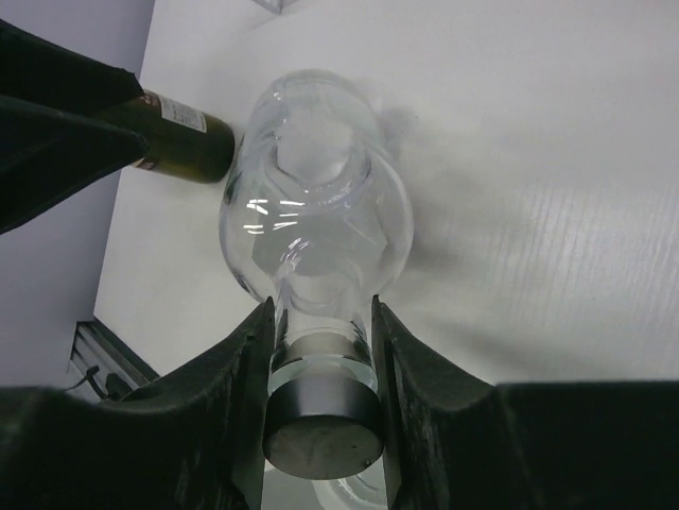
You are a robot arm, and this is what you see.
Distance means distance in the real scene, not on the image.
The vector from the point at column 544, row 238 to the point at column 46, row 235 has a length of 29.0 inches.
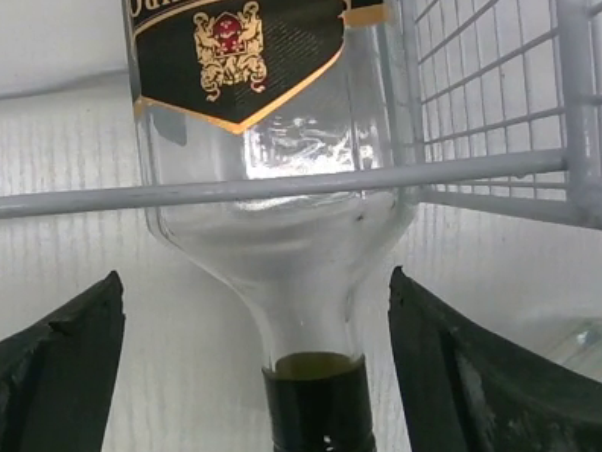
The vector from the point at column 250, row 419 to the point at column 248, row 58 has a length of 5.4 inches.
